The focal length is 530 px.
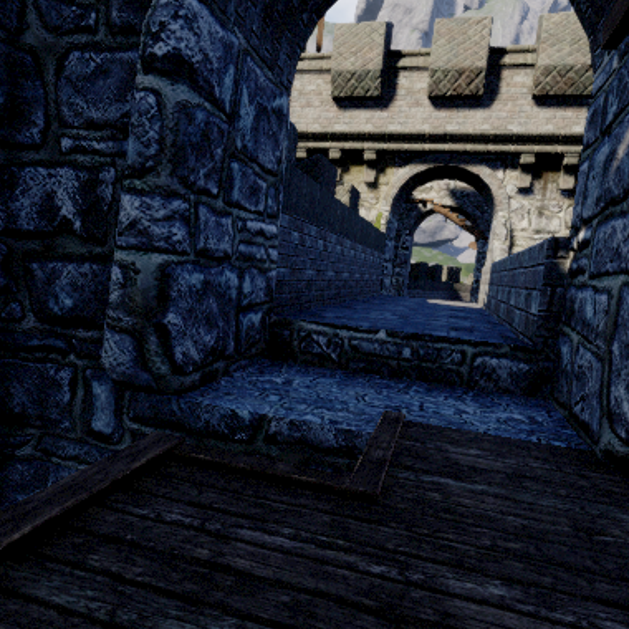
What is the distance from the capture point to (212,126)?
12.8 feet

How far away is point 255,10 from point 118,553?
422 cm

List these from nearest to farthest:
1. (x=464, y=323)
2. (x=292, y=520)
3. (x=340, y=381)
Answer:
(x=292, y=520)
(x=340, y=381)
(x=464, y=323)

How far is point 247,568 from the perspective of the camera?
5.68ft

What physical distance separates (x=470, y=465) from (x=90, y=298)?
2928 mm

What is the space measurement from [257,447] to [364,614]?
7.24 feet

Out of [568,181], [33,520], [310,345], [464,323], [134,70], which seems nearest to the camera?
[33,520]

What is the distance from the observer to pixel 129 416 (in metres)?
3.94

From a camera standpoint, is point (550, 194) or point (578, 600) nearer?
point (578, 600)

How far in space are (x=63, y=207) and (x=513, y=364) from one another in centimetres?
415

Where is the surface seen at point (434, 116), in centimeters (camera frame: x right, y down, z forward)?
(310, -518, 1425)

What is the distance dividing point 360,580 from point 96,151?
11.4 feet

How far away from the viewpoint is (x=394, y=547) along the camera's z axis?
1.99m

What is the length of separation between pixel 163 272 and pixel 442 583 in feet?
8.50

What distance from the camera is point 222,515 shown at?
2.07 metres

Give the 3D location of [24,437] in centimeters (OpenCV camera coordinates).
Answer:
(-237, 100, 413)

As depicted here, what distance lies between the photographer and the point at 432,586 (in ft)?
5.81

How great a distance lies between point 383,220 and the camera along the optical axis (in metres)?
15.0

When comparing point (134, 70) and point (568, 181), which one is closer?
point (134, 70)

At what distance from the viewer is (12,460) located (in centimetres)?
413

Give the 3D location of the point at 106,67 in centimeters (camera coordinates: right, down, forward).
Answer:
(-153, -181, 381)

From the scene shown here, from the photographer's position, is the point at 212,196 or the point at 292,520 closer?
the point at 292,520

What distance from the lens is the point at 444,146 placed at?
14308mm
